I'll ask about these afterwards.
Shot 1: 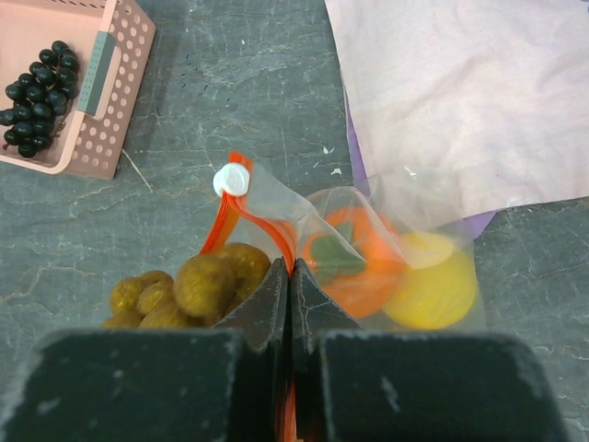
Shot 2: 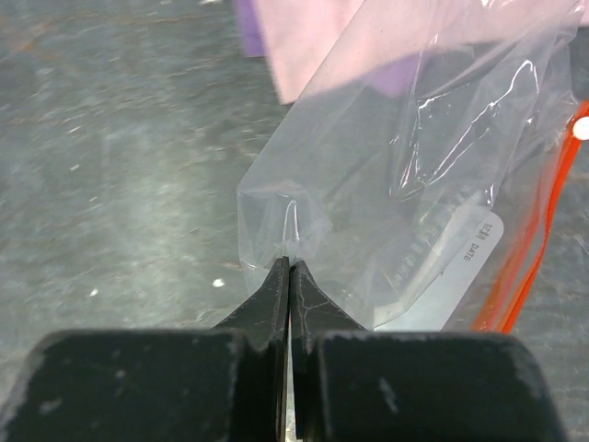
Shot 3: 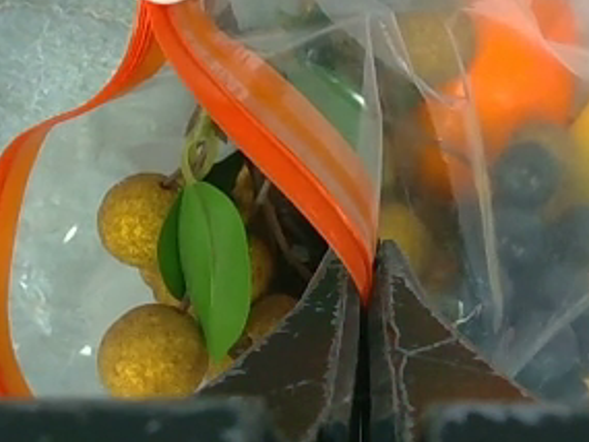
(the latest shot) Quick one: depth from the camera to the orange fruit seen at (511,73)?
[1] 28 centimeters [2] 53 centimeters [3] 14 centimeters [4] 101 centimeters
[1]
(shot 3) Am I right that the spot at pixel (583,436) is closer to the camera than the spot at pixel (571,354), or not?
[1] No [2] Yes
[2]
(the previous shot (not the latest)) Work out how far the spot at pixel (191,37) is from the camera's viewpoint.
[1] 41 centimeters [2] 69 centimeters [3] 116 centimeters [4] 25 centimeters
[4]
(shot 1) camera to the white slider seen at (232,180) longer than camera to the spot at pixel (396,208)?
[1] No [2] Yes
[1]
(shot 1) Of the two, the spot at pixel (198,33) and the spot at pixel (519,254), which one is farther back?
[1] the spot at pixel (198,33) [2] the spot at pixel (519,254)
[1]
